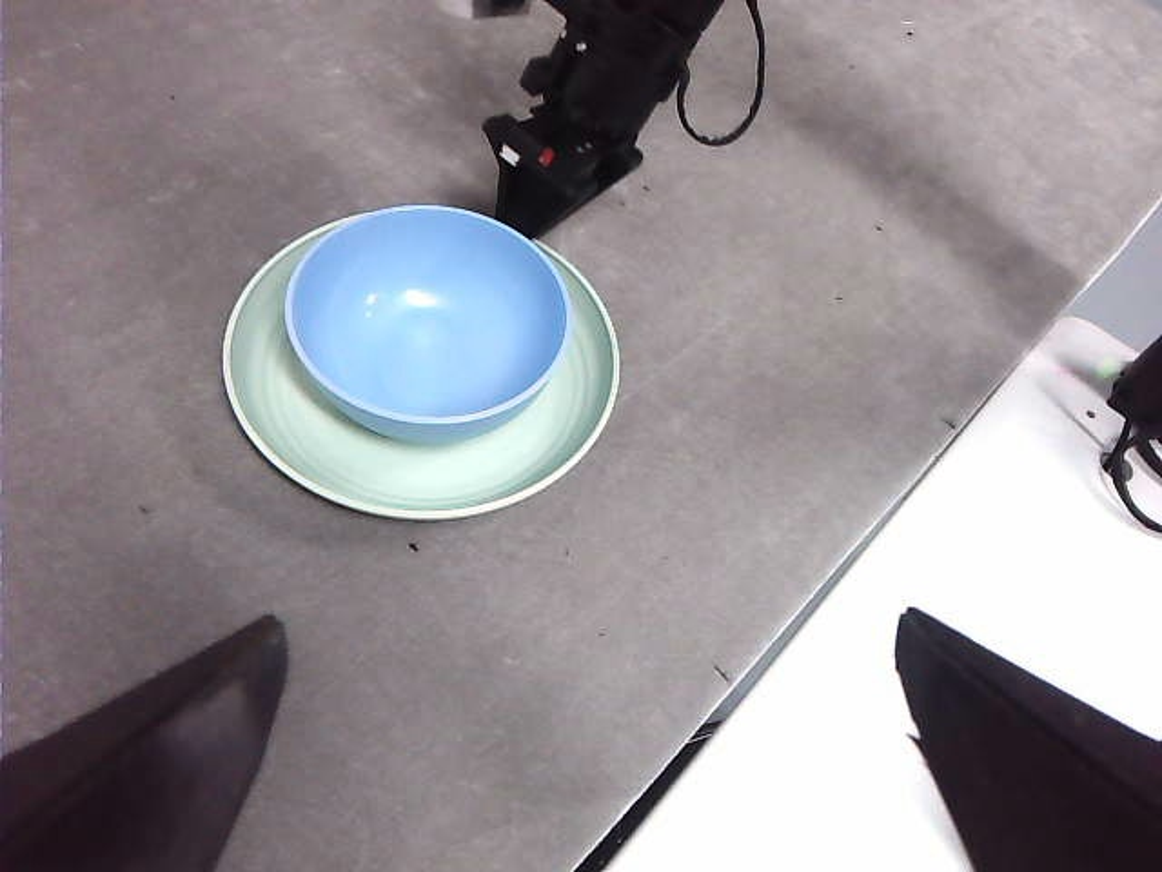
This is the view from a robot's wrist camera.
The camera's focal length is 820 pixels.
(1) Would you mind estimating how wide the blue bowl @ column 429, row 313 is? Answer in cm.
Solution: ~13.5 cm
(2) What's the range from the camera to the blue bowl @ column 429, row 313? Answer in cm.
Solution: ~45.8 cm
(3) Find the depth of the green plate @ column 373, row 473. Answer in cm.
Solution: ~40.6 cm
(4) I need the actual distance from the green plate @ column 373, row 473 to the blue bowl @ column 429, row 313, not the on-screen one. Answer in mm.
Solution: ~103 mm
